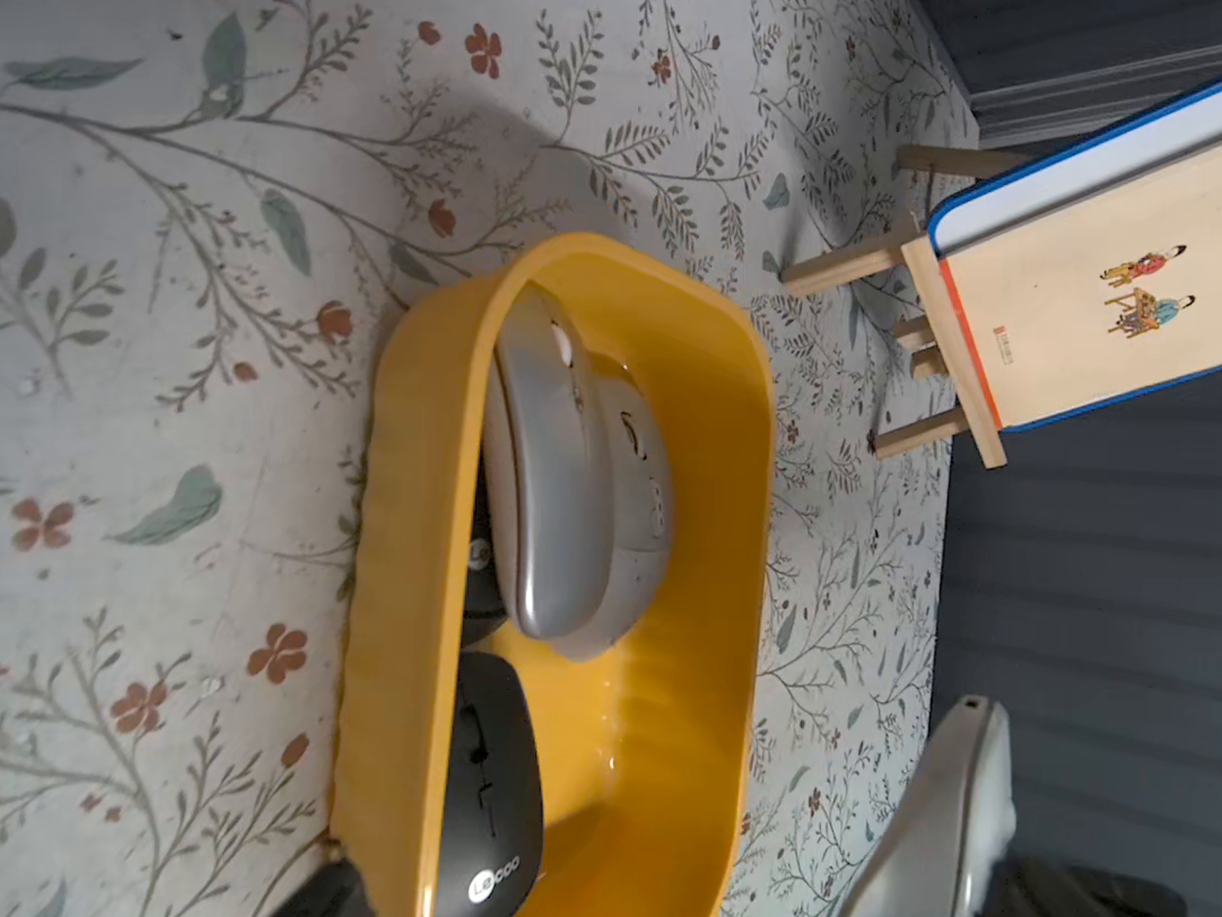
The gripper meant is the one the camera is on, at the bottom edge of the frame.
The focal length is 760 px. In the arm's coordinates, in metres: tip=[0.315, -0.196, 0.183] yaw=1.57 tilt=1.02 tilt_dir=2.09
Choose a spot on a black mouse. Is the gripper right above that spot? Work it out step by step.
Black mouse: pixel (489, 812)
Going straight down, the gripper lands at: (136, 671)
Error right in the picture ~ 0.087 m
Error up in the picture ~ -0.059 m
Picture right, in the arm's axes = (cos(yaw), sin(yaw)) = (cos(1.57), sin(1.57)) = (0.001, 1.000)
Picture up, in the arm's axes = (-sin(yaw), cos(yaw)) = (-1.000, 0.001)
Move = error right * picture right + error up * picture up = 0.087 * (0.001, 1.000) + (-0.059) * (-1.000, 0.001) = (0.059, 0.087) m
Goal = tip + move = (0.315, -0.196) + (0.059, 0.087) = (0.374, -0.109) m
Distance to move = sqrt(0.059**2 + 0.087**2) = 0.105 m
Lined up (within 0.02 m)? 0.105 >= 0.02, so no
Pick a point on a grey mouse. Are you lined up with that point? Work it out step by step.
Grey mouse: pixel (550, 487)
Going straight down, the gripper lands at: (136, 671)
Error right in the picture ~ 0.087 m
Error up in the picture ~ 0.041 m
Picture right, in the arm's axes = (cos(yaw), sin(yaw)) = (cos(1.57), sin(1.57)) = (0.001, 1.000)
Picture up, in the arm's axes = (-sin(yaw), cos(yaw)) = (-1.000, 0.001)
Move = error right * picture right + error up * picture up = 0.087 * (0.001, 1.000) + 0.041 * (-1.000, 0.001) = (-0.041, 0.087) m
Goal = tip + move = (0.315, -0.196) + (-0.041, 0.087) = (0.274, -0.109) m
Distance to move = sqrt((-0.041)**2 + 0.087**2) = 0.096 m
Lined up (within 0.02 m)? 0.096 >= 0.02, so no
